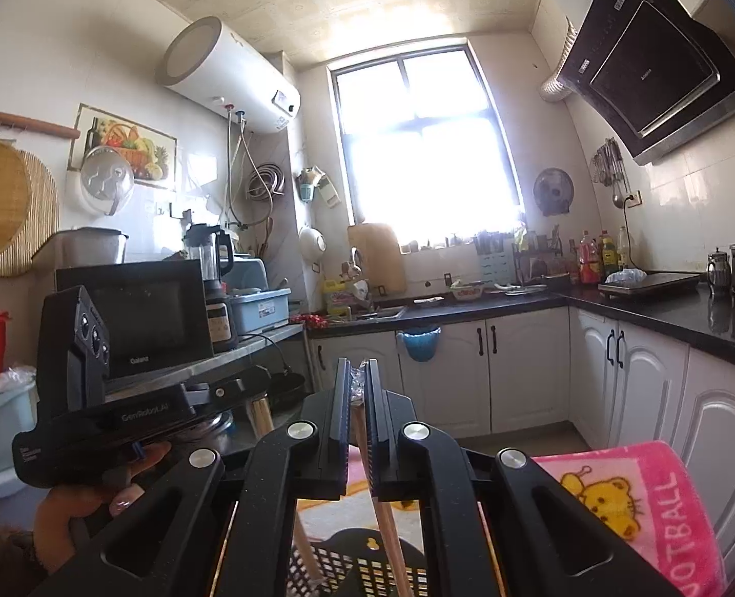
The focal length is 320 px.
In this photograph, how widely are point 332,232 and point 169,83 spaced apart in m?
1.36

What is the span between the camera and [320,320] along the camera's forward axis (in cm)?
149.5

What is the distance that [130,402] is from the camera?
4.51 inches

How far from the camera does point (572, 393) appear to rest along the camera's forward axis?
1.23m

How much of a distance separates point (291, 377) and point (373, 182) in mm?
1385

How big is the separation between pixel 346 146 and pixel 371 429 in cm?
232.0

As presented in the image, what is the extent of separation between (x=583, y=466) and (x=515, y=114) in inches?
82.35

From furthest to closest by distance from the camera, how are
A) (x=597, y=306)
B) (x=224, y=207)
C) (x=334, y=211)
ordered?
(x=334, y=211) → (x=224, y=207) → (x=597, y=306)

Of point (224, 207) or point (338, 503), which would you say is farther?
point (224, 207)

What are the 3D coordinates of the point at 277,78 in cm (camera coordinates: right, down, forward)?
(-49.5, -123.2, 139.8)

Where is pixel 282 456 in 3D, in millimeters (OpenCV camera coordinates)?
(-20, 39, 68)

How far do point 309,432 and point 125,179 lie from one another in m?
1.23

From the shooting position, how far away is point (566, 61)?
85.3 cm

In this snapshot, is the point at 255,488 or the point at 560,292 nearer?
the point at 255,488

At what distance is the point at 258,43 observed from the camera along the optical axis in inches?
61.34

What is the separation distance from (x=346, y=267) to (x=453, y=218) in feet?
2.60

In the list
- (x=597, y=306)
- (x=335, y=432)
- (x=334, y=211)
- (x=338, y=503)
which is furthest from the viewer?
(x=334, y=211)

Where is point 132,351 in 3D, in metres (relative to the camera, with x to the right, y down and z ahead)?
(-0.520, 0.122, 0.550)

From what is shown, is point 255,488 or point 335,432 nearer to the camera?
point 255,488

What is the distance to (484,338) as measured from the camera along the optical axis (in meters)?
1.33

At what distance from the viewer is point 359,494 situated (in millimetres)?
485

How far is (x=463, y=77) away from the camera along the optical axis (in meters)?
1.86

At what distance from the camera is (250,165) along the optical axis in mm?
1623
